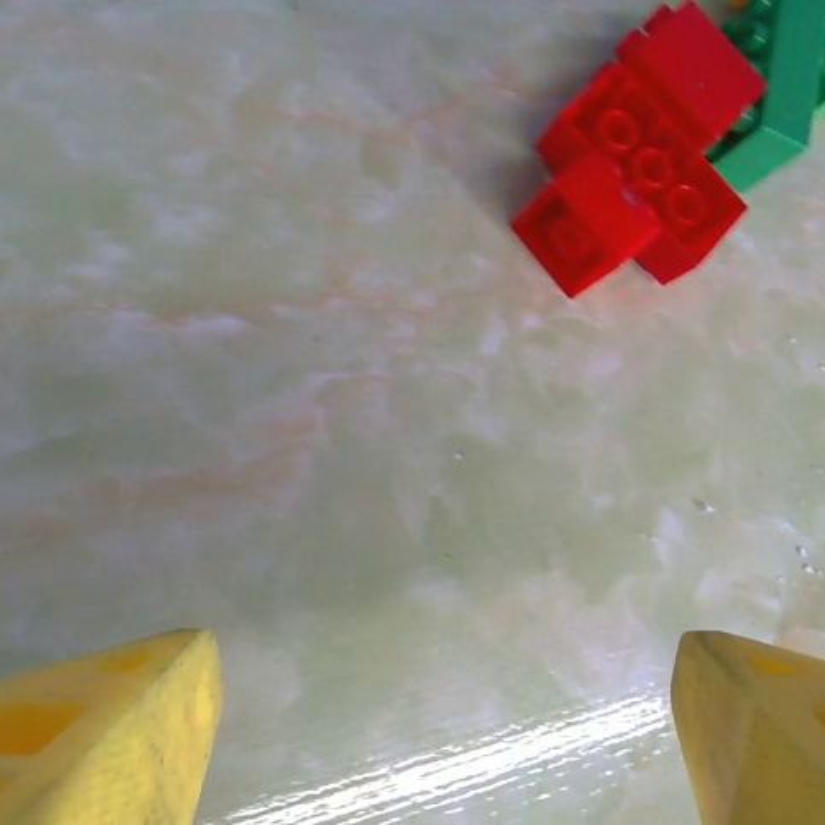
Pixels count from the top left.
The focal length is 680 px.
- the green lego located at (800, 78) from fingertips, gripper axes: right by 12 cm, up by 6 cm, forward by 18 cm
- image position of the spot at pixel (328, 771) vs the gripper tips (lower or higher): lower
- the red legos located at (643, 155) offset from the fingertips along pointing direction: 16 cm
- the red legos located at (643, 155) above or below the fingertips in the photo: above
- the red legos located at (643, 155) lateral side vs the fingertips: right
